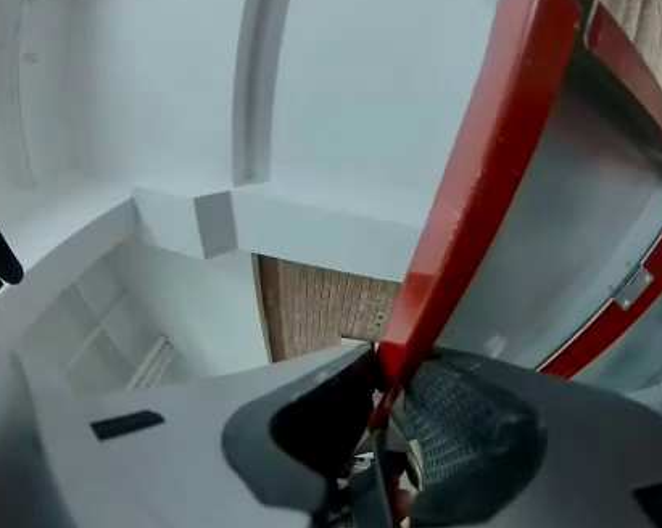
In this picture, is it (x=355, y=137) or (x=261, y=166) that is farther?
(x=261, y=166)

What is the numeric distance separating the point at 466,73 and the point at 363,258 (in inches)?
44.17

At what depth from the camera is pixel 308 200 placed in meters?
1.279

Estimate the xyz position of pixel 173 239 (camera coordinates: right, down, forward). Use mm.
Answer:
(-958, -123, 1415)

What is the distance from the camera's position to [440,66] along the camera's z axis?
0.824 meters

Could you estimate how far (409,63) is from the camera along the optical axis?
2.799ft

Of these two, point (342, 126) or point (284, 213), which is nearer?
point (342, 126)

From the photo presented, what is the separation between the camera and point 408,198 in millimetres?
1282

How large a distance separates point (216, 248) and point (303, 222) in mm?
567

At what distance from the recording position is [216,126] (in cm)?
112.7

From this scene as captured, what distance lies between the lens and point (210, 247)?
1.423 metres

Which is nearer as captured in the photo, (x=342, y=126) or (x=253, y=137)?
(x=342, y=126)

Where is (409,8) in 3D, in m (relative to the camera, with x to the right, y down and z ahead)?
(0.285, -1.135, 0.695)

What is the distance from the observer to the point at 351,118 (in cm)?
108.4

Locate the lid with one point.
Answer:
(484,181)

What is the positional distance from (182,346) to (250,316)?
1365 millimetres

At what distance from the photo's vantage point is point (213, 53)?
2.970 ft

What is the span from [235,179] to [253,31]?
0.775m
